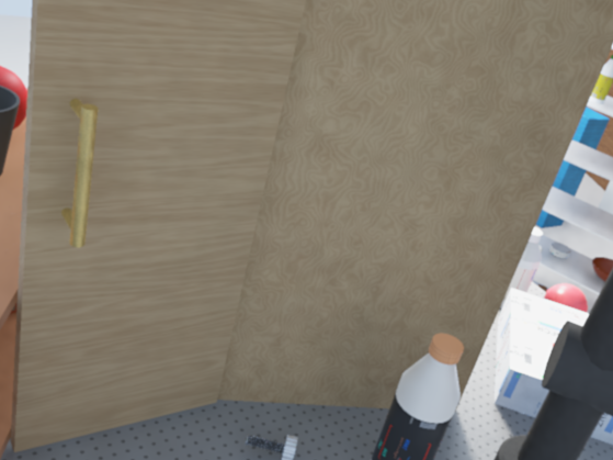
(1) How far from the bottle located at column 417, row 421 is the bolt located at column 276, row 447? Measure in centimetres. A rough figure will do.
Solution: 15 cm or so.
(2) From the camera, how far is the surface at column 163, row 334? Measure in centimetres. A rough figure will do.
Solution: 69 cm.
(3) What depth would a depth sensor at the camera report for the bolt located at column 276, row 447? Measure in centimetres. A rough figure will do.
Solution: Roughly 72 cm from the viewpoint.
(4) What's the range from the camera to the bottle located at column 417, row 421? Measure in centimetres. A rough figure will do.
Solution: Estimated at 67 cm.
(5) dist the surface at column 503, row 210 to the surface at column 600, row 167? Measure in centimetres. A rough figure will do.
Solution: Roughly 223 cm in a straight line.
(6) If I'm looking through this camera, how far away is the surface at column 350, row 232? Measure in centimetres. A rough figure will do.
Solution: It's about 70 cm away.
(7) Is it the surface at column 40, row 437 or the surface at column 600, row 167 that's farther from the camera?
Solution: The more distant is the surface at column 600, row 167.
